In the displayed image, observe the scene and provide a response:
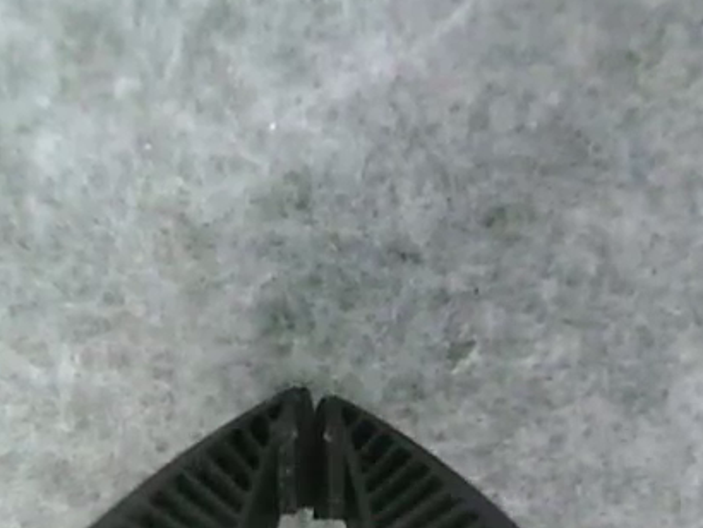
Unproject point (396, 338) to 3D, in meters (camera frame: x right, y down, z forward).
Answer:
(0.007, 0.012, 0.126)

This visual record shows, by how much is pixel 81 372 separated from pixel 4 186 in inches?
1.21

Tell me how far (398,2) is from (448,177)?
0.089ft

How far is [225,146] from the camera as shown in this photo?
118 millimetres

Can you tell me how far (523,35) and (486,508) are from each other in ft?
0.230

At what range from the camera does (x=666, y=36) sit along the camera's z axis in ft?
0.401

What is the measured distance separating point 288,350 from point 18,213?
0.046m

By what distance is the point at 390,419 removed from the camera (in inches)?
5.03

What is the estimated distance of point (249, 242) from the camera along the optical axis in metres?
0.121

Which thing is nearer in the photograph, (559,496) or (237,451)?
(237,451)

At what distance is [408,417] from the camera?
12.8cm

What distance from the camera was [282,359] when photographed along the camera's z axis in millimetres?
124

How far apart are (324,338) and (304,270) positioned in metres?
0.012

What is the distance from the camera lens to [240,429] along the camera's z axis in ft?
0.362

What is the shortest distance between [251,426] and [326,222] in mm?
33

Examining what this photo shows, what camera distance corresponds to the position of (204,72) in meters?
0.116

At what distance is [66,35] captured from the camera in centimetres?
11.4

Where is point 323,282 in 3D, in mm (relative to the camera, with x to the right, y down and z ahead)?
(-4, 3, 123)

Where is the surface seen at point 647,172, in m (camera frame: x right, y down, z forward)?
(0.047, -0.015, 0.125)
